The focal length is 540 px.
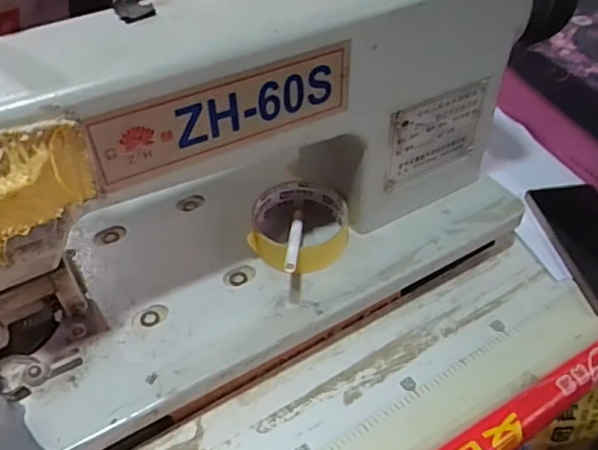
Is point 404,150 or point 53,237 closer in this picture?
point 53,237

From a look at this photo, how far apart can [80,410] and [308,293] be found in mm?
180

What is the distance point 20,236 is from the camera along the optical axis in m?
0.280

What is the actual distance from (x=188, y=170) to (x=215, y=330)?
0.424ft

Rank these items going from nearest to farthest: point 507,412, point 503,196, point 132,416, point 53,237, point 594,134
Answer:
point 53,237 < point 132,416 < point 507,412 < point 503,196 < point 594,134

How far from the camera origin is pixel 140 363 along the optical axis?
380 millimetres

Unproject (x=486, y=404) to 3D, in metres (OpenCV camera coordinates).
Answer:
(0.144, 0.137, 0.410)

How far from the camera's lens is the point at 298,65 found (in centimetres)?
32.4

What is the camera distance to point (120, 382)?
1.212 feet

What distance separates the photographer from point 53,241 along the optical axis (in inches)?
12.22

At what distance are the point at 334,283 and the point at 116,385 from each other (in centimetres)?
17.6

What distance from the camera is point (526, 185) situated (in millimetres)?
580

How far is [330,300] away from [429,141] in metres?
0.153

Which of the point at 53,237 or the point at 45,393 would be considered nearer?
the point at 53,237

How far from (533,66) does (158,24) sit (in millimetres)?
466

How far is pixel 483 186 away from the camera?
50.2cm

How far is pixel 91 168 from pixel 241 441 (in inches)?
8.93

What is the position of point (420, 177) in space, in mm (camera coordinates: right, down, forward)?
(104, -40, 458)

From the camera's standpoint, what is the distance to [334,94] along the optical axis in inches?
13.93

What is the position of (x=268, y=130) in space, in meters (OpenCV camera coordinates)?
(-0.020, -0.060, 0.343)

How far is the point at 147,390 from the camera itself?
0.365m

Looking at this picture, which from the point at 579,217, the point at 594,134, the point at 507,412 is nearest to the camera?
the point at 507,412
